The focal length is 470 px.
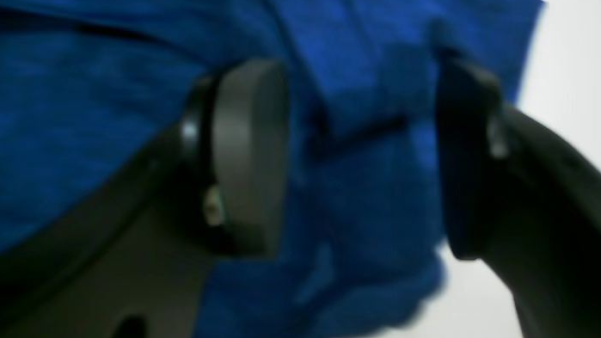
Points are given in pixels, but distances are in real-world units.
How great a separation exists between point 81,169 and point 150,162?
0.309 feet

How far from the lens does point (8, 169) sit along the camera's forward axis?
0.554 ft

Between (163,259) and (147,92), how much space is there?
3.78 inches

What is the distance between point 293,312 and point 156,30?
0.353 feet

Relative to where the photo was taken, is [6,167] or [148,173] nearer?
[148,173]

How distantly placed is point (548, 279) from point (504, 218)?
0.01 m

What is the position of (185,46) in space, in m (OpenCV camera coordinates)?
(-0.036, -0.040, 0.159)

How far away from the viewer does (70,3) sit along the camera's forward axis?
0.16m

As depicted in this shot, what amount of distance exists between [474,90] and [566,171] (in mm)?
25

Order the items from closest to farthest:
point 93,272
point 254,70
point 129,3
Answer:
point 93,272
point 254,70
point 129,3

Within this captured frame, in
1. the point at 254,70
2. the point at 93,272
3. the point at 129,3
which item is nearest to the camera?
the point at 93,272

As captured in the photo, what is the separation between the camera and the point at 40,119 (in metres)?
0.17

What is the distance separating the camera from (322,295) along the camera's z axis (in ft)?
0.58

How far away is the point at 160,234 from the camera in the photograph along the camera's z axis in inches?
3.10

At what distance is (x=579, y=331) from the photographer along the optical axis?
63mm

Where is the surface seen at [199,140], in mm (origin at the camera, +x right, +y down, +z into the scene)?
(-17, -5, 86)

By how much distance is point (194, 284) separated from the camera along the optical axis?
94 millimetres

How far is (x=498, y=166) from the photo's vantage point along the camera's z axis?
7.6 cm

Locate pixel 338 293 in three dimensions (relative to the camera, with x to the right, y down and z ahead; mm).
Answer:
(15, 45, 176)

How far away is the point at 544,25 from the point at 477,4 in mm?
38

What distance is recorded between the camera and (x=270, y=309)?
0.592ft

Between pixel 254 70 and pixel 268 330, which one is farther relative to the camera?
pixel 268 330
